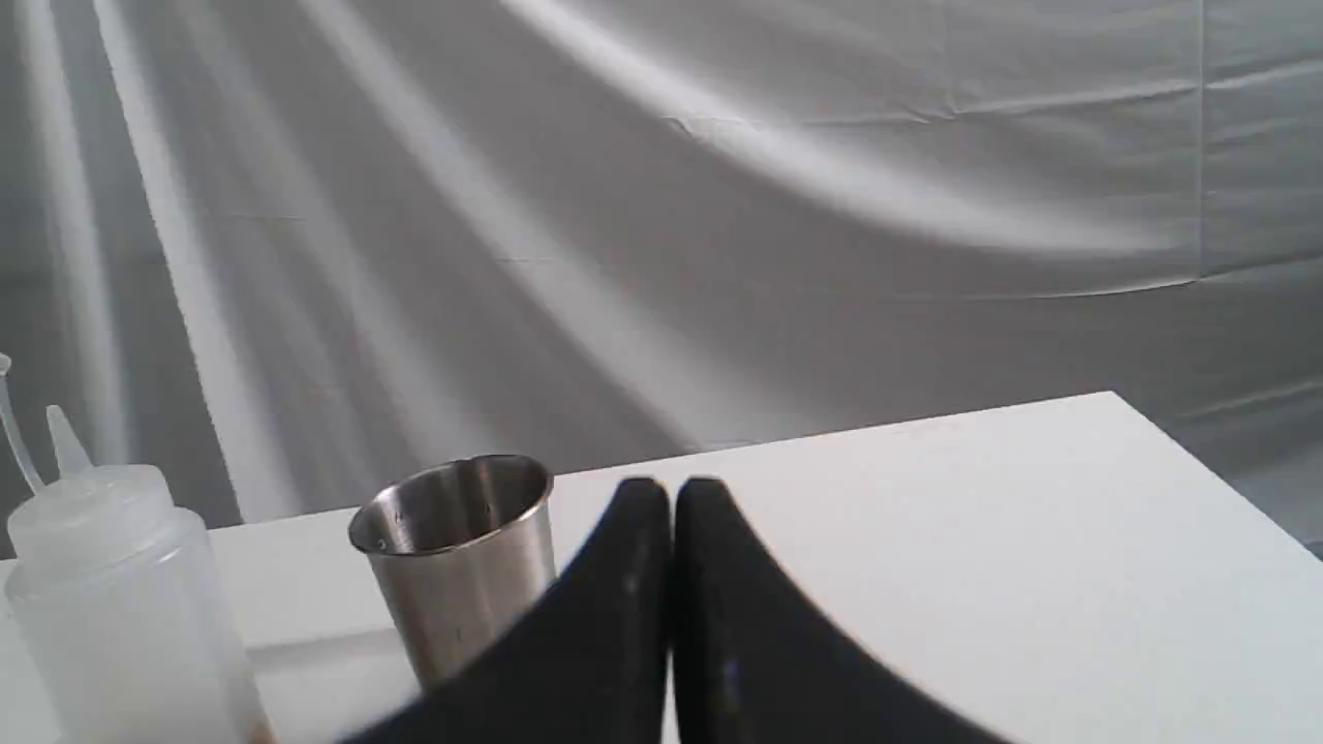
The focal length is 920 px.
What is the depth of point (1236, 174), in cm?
116.4
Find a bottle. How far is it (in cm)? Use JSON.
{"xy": [112, 587], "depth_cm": 33.6}
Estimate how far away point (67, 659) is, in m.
0.335
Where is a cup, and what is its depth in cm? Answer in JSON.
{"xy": [470, 544], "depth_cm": 37.3}
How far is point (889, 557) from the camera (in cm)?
53.1
